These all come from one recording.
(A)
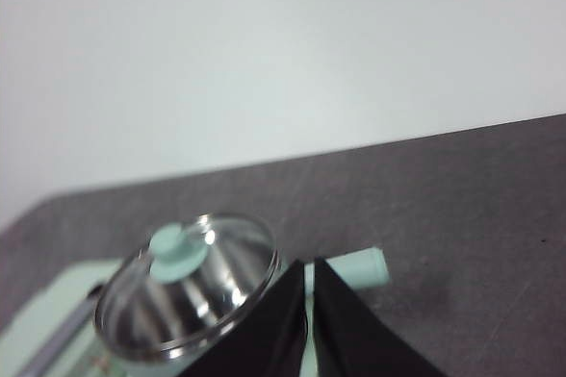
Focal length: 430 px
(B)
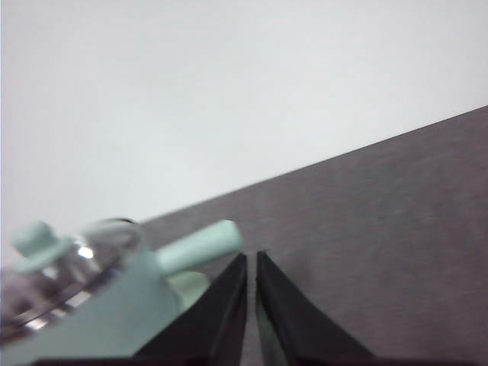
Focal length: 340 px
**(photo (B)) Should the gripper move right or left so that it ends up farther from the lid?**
right

